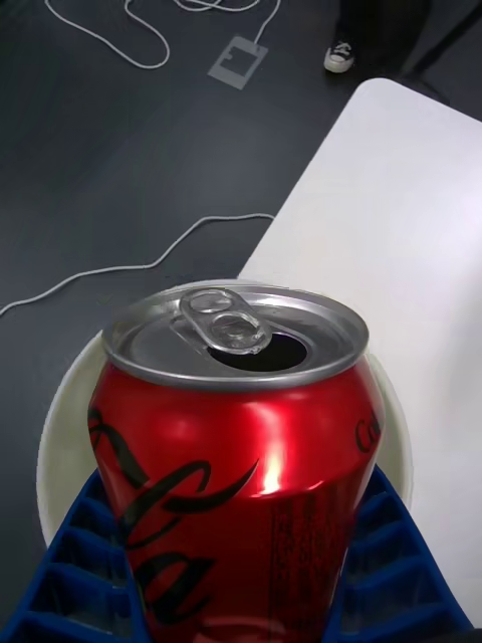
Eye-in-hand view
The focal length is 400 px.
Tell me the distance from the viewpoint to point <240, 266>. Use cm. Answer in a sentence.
Along the camera's viewing axis, point <240, 266> is 132.8 centimeters out.

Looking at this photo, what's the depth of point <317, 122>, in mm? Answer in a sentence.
Point <317, 122> lies at roughly 1512 millimeters from the camera.

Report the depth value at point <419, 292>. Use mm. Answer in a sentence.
In this image, the depth of point <419, 292> is roughly 501 millimeters.

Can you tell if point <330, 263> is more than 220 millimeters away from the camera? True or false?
True.

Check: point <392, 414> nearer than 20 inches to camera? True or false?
True.

